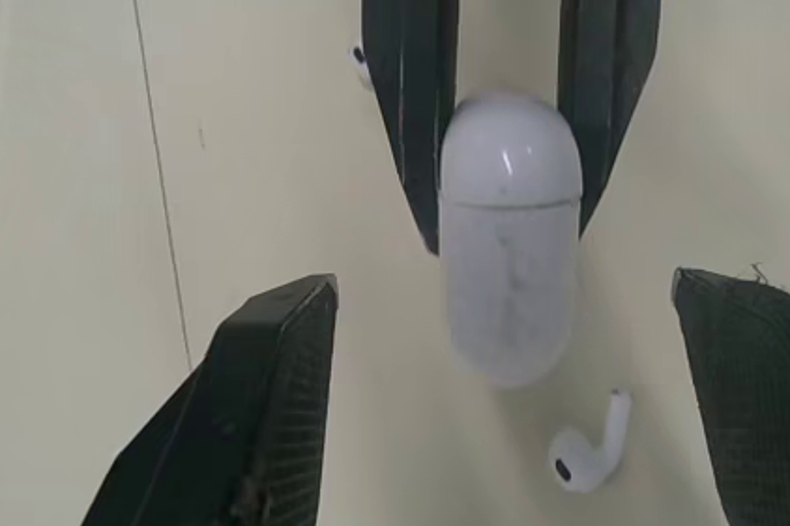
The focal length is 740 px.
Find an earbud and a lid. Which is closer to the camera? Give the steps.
Earbud: pixel (583, 467), depth ≈ 20.0 cm
Lid: pixel (512, 154), depth ≈ 10.6 cm
Depths: 10.6 < 20.0
Answer: lid
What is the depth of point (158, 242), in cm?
28.9
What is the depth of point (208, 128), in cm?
29.6
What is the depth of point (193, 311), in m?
0.27
